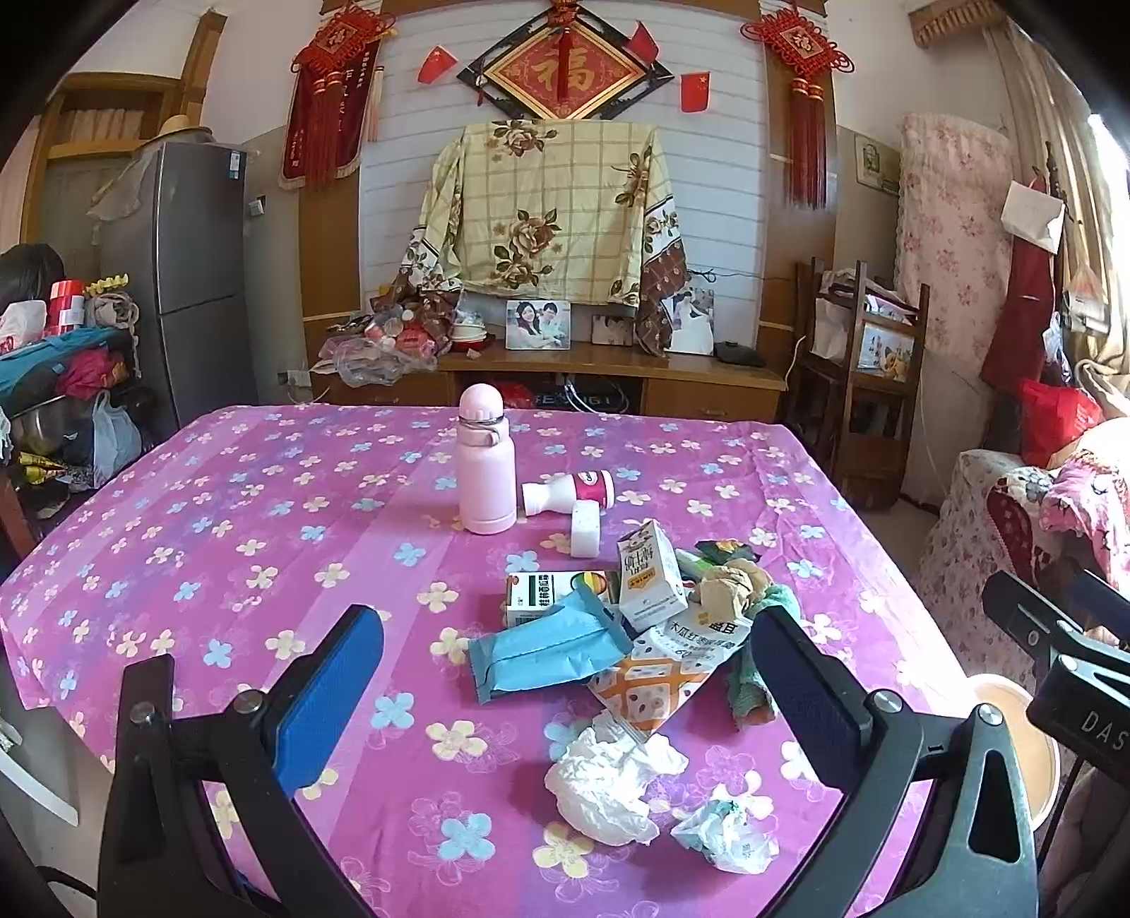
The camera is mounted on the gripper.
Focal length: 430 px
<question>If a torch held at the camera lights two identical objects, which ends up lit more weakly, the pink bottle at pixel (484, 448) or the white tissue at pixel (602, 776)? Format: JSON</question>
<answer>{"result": "the pink bottle"}</answer>
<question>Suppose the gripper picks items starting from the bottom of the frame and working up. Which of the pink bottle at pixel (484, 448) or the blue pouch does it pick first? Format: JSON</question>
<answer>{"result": "the blue pouch"}</answer>
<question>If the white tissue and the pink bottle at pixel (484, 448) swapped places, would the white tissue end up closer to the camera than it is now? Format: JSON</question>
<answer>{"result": "no"}</answer>
